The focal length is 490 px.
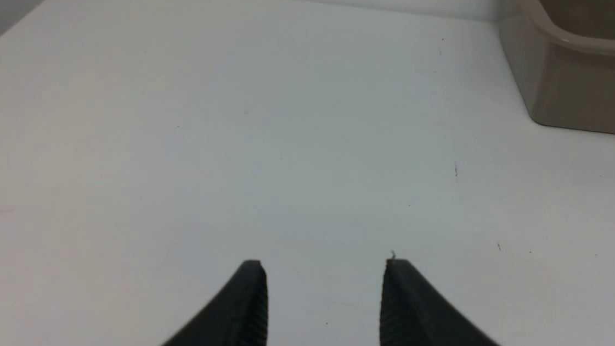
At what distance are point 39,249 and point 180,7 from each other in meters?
0.31

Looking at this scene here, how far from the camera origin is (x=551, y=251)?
30.5 cm

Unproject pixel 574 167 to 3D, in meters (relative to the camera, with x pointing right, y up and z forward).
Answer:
(0.200, 0.004, 0.369)

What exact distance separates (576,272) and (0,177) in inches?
13.98

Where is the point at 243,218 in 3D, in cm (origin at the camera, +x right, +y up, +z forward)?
(-3.9, -2.8, 30.3)

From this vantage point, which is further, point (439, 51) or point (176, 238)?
point (439, 51)

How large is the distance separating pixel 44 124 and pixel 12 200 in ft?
0.24

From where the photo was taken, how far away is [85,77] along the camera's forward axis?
1.305 feet

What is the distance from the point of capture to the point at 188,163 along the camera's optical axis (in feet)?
1.10

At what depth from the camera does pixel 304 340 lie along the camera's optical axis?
248mm

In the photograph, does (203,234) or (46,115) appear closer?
(203,234)

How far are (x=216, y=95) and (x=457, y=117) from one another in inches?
7.73

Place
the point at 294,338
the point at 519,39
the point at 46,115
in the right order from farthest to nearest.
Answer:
the point at 519,39 → the point at 46,115 → the point at 294,338

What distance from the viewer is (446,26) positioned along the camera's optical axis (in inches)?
20.79

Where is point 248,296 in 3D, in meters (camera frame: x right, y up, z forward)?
(-0.011, -0.023, 0.095)

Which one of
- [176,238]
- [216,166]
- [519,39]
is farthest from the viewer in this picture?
[519,39]

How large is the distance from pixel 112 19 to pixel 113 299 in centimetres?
31.3

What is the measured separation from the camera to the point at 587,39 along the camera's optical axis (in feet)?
1.07

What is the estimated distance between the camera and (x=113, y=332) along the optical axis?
0.795 feet

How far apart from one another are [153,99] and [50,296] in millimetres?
178

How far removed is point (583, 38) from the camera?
32.8cm

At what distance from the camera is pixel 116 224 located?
11.46 inches

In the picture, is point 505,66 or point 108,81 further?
point 505,66
